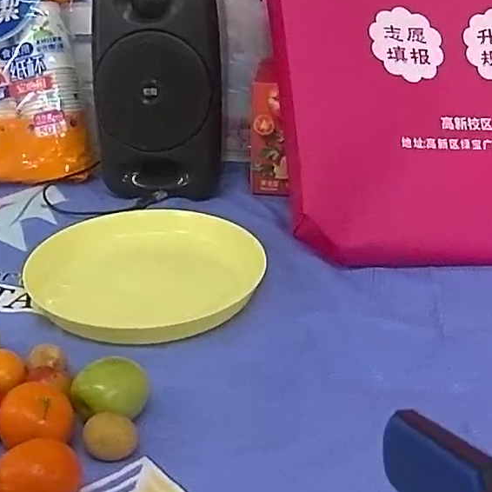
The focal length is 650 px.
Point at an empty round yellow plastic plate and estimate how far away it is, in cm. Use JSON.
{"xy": [146, 275], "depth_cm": 50.7}
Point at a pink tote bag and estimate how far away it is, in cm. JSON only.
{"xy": [436, 44], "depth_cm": 51.6}
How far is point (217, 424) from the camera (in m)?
0.345
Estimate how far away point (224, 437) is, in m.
0.333
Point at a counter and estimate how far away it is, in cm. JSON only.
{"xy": [386, 393], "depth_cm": 36.3}
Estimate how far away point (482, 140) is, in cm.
50.0
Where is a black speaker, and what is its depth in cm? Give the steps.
Pixel: (156, 80)
Opposite edges: (92, 64), (222, 61)
Apparent size = √((222 − 92)² + (64 − 61)²) = 130 px
True size ≈ 12.8 cm
Depth = focal length × true size / apparent size = 650 × 12.8 / 130 = 64.0 cm
